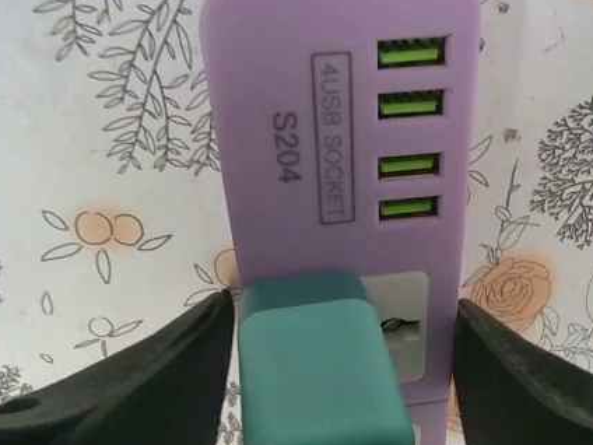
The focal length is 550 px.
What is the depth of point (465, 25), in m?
0.096
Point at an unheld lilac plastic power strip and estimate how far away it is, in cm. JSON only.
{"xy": [341, 56], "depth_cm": 9.5}
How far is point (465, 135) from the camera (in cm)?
10.6
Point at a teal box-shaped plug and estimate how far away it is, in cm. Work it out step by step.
Pixel: (330, 441)
Edges: (244, 429), (410, 421)
Apparent size = sqrt((410 - 244)^2 + (429 - 421)^2) = 166 px
Actual size: about 2.7 cm
Depth = focal length * actual size / apparent size = 550 * 2.7 / 166 = 8.9 cm
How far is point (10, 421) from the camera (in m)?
0.062
